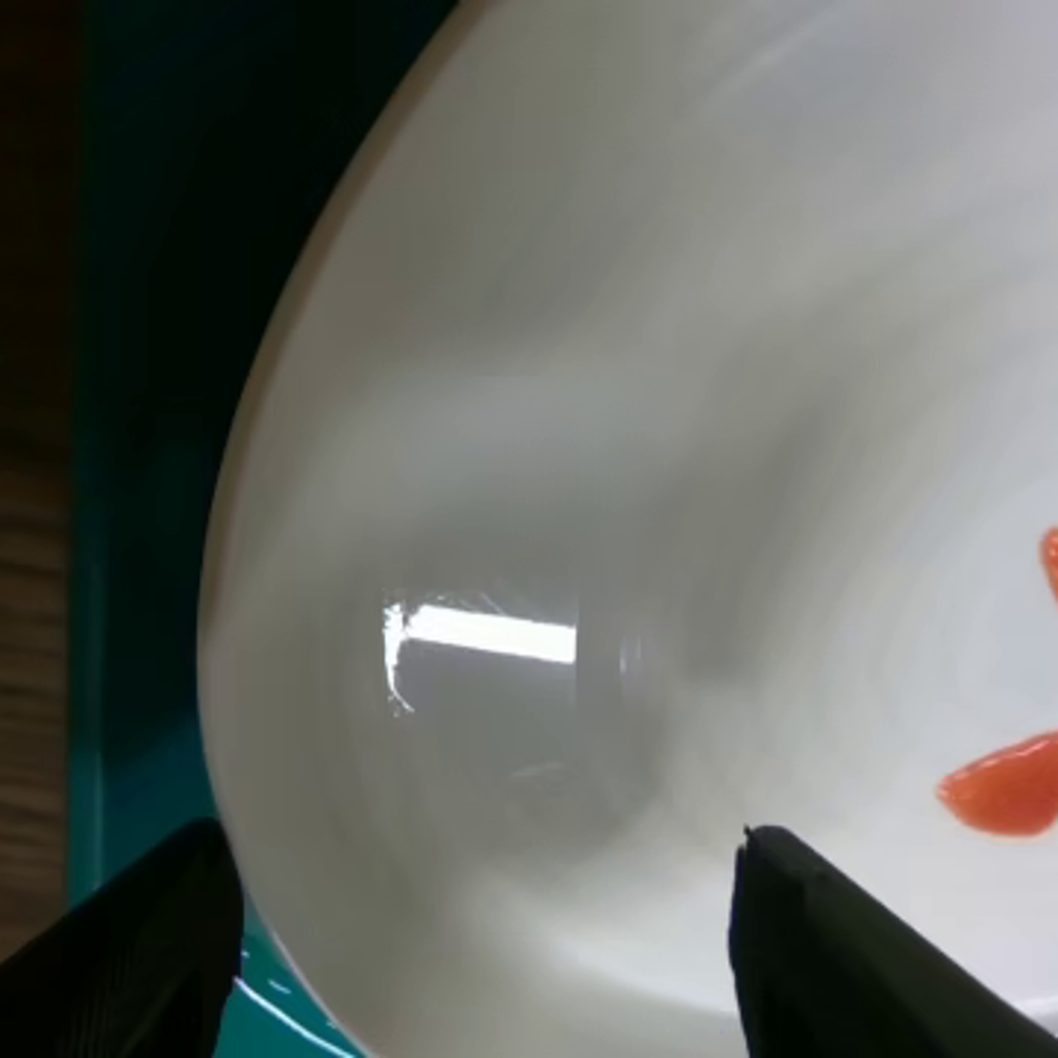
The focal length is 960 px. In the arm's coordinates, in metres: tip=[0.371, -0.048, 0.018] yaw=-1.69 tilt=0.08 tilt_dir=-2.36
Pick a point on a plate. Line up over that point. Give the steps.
Plate: pixel (809, 295)
Going straight down, the gripper lands at: (476, 786)
Gap right in the picture ≈ 0.030 m
Gap up in the picture ≈ 0.053 m
Picture right, in the arm's axes = (cos(yaw), sin(yaw)) = (cos(-1.69), sin(-1.69)) = (-0.119, -0.993)
Picture up, in the arm's axes = (-sin(yaw), cos(yaw)) = (0.993, -0.119)
Move = gap right · picture right + gap up · picture up = 0.030 · (-0.119, -0.993) + 0.053 · (0.993, -0.119) = (0.049, -0.036) m
Target = tip + move = (0.371, -0.048) + (0.049, -0.036) = (0.420, -0.084) m
Length of the move = √(0.049² + (-0.036)²) = 0.061 m
Lined up to begin with (within 0.02 m)? 0.061 ≥ 0.02, so no
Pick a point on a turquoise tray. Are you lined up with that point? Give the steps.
Turquoise tray: pixel (239, 86)
Going straight down, the gripper lands at: (476, 786)
Gap right in the picture ≈ -0.020 m
Gap up in the picture ≈ 0.069 m
Picture right, in the arm's axes = (cos(yaw), sin(yaw)) = (cos(-1.69), sin(-1.69)) = (-0.119, -0.993)
Picture up, in the arm's axes = (-sin(yaw), cos(yaw)) = (0.993, -0.119)
Move = gap right · picture right + gap up · picture up = -0.020 · (-0.119, -0.993) + 0.069 · (0.993, -0.119) = (0.071, 0.012) m
Target = tip + move = (0.371, -0.048) + (0.071, 0.012) = (0.442, -0.036) m
Length of the move = √(0.071² + 0.012²) = 0.072 m
Lined up (within 0.02 m)? 0.072 ≥ 0.02, so no
